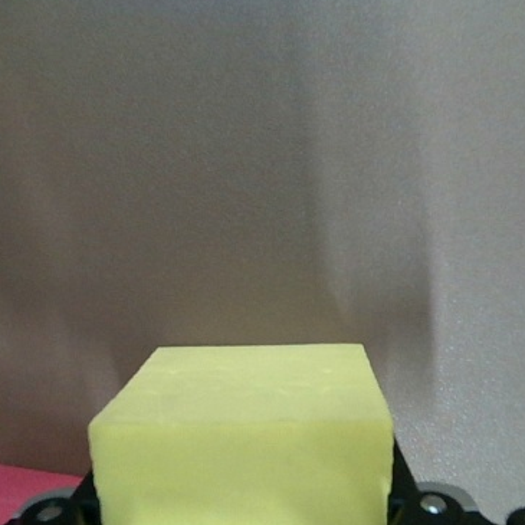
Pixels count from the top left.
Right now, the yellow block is 5.2cm from the gripper tips.
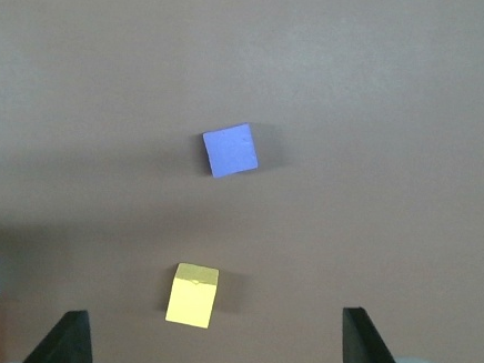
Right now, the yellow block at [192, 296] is 43.4cm from the gripper tips.
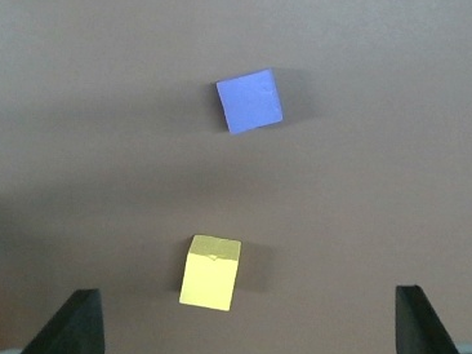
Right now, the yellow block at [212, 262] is 42.3cm from the gripper tips.
